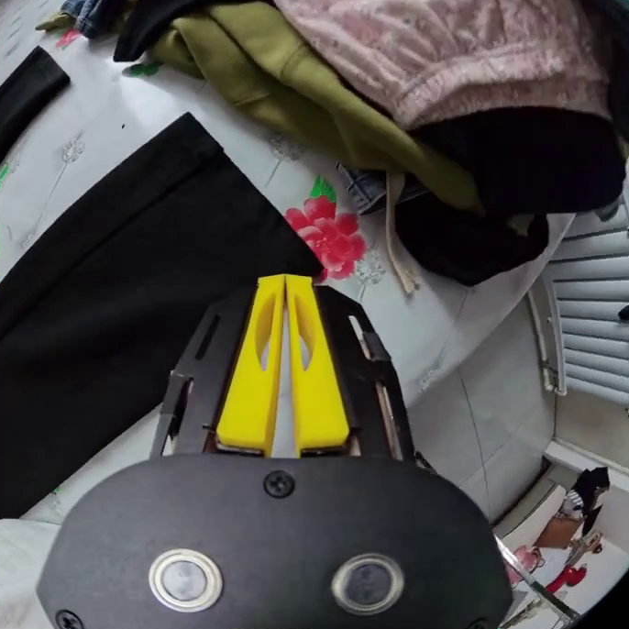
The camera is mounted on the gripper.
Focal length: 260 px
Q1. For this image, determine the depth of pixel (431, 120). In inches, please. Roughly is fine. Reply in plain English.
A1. The depth is 5 inches.

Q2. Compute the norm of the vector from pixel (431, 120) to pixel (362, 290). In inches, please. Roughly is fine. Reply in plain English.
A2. I get 6 inches.

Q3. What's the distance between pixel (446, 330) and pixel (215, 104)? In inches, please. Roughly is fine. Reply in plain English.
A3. 13 inches or so.

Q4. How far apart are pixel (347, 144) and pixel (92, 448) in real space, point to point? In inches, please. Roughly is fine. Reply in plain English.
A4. My estimate is 15 inches.

